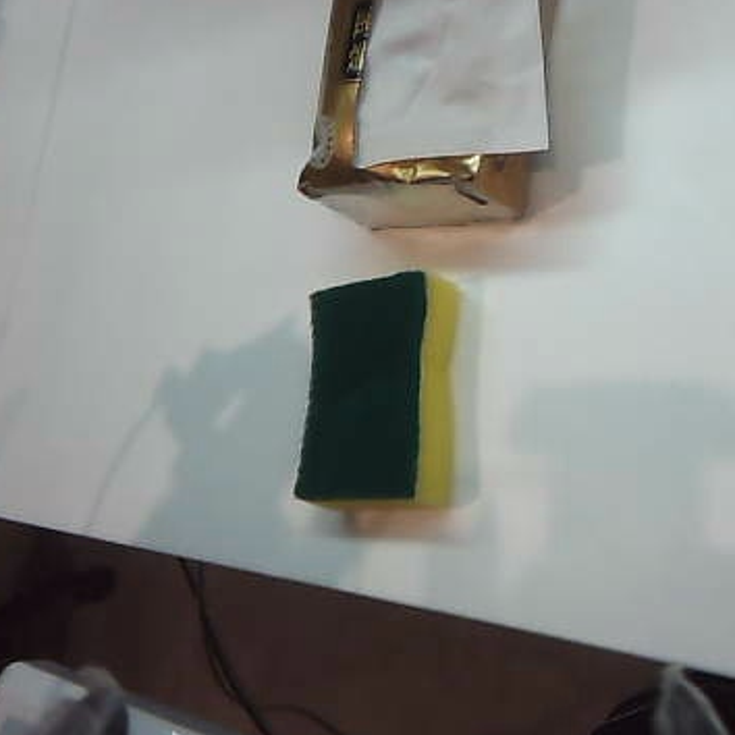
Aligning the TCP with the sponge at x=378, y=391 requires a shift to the left.
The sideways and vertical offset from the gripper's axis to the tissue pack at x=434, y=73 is 19 millimeters left and 39 millimeters down.
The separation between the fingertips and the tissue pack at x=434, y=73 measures 336 millimeters.
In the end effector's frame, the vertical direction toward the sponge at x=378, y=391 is down.
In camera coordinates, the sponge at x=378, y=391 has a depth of 422 millimeters.
